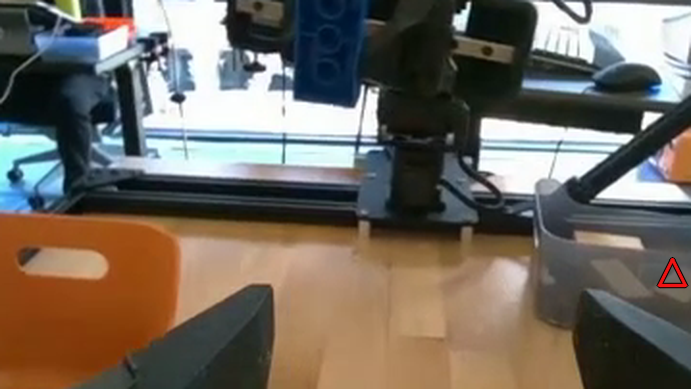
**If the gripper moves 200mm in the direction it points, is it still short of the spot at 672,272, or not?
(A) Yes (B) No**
(A) Yes

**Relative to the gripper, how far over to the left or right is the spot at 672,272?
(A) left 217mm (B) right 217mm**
(B) right 217mm

